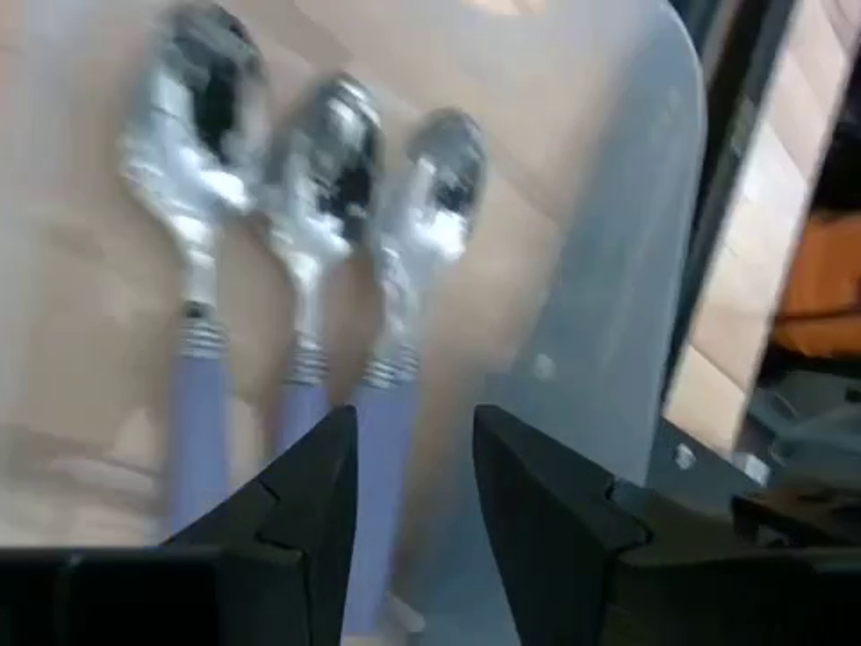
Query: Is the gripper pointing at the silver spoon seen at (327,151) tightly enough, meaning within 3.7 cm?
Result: nope
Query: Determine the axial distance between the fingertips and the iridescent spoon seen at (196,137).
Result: 47 mm from the fingertips.
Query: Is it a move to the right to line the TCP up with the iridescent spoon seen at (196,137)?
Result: nope
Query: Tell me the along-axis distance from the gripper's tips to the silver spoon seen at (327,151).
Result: Roughly 62 mm ahead of the tips.
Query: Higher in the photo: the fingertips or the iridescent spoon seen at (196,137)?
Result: The iridescent spoon seen at (196,137) is higher in the photo.
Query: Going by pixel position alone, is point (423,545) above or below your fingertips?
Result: Point (423,545) appears below the fingertips in the frame.
